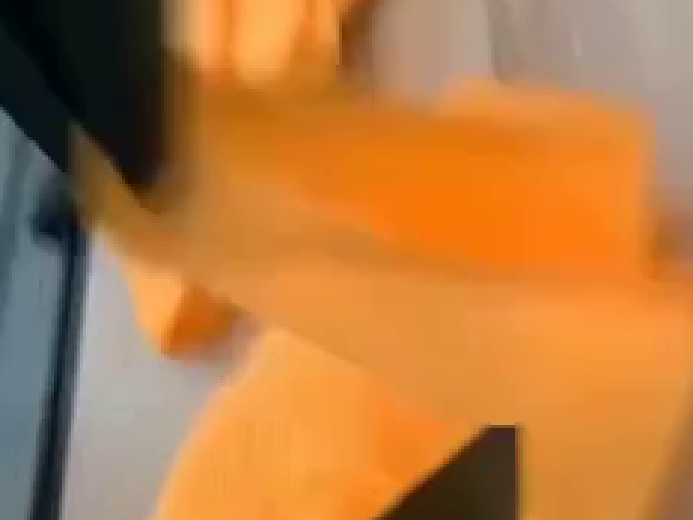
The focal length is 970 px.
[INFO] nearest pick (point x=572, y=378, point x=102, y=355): point x=572, y=378
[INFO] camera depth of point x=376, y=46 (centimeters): 32.1
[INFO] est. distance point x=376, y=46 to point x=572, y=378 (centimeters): 18.4
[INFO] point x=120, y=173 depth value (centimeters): 14.8
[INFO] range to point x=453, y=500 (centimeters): 8.3
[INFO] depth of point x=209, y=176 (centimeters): 15.3
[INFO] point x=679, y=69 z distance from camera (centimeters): 22.6
